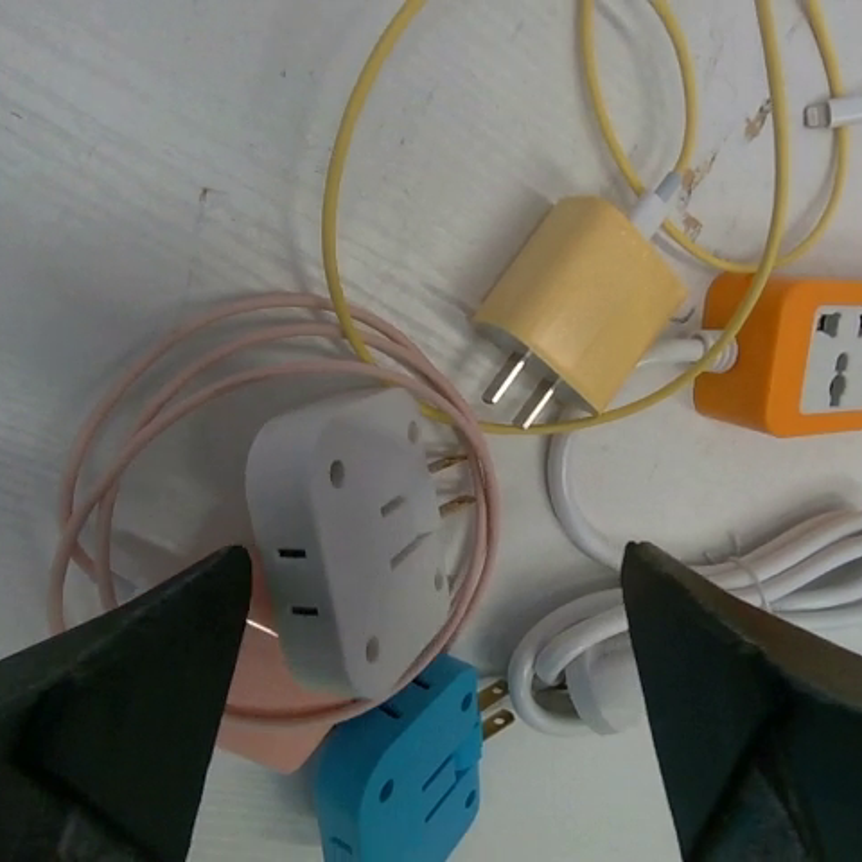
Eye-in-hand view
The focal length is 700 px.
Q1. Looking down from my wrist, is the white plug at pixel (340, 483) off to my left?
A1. Yes.

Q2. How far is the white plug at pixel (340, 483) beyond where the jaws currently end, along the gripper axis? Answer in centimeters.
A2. 1.2

